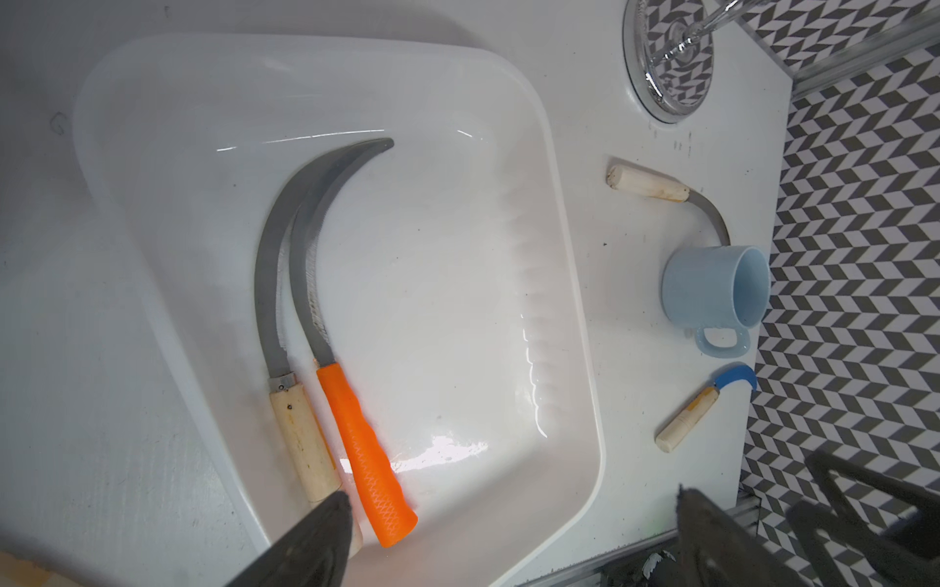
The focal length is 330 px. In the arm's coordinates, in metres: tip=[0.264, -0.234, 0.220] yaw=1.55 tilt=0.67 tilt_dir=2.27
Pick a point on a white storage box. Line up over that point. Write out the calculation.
White storage box: pixel (457, 304)
Going straight down, the gripper lands at: (368, 369)
Gap right in the image ≈ 0.077 m
Gap up in the image ≈ 0.048 m
Image right, in the arm's axes = (cos(yaw), sin(yaw)) = (cos(1.55), sin(1.55)) = (0.021, 1.000)
Image up, in the arm's axes = (-sin(yaw), cos(yaw)) = (-1.000, 0.021)
Move = gap right × image right + gap up × image up = 0.077 × (0.021, 1.000) + 0.048 × (-1.000, 0.021) = (-0.046, 0.078) m
New position = tip + move = (0.264, -0.234) + (-0.046, 0.078) = (0.218, -0.156) m
Length of the move = √((-0.046)² + 0.078²) = 0.091 m
Lined up already (within 0.02 m)? 0.091 ≥ 0.02, so no
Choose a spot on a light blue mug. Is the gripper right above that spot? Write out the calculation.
Light blue mug: pixel (711, 289)
Going straight down, the gripper lands at: (368, 369)
Gap right in the image ≈ 0.362 m
Gap up in the image ≈ 0.063 m
Image right, in the arm's axes = (cos(yaw), sin(yaw)) = (cos(1.55), sin(1.55)) = (0.021, 1.000)
Image up, in the arm's axes = (-sin(yaw), cos(yaw)) = (-1.000, 0.021)
Move = gap right × image right + gap up × image up = 0.362 × (0.021, 1.000) + 0.063 × (-1.000, 0.021) = (-0.055, 0.363) m
New position = tip + move = (0.264, -0.234) + (-0.055, 0.363) = (0.209, 0.129) m
Length of the move = √((-0.055)² + 0.363²) = 0.367 m
Lined up (within 0.02 m)? 0.367 ≥ 0.02, so no
